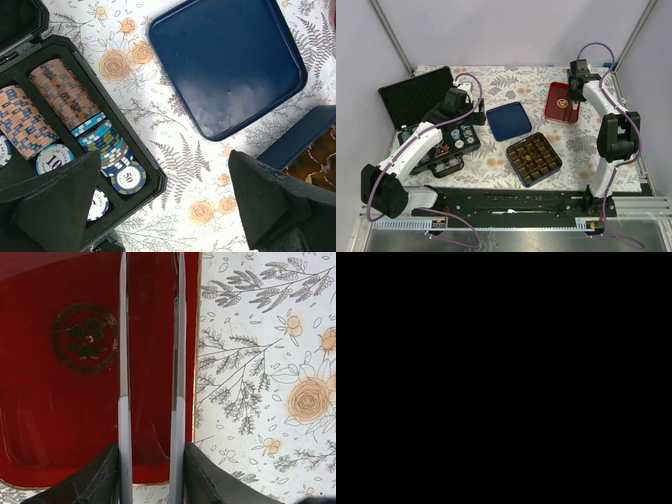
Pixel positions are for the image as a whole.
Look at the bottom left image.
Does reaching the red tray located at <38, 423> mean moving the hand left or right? left
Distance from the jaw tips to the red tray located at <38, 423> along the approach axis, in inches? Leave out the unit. 2.8
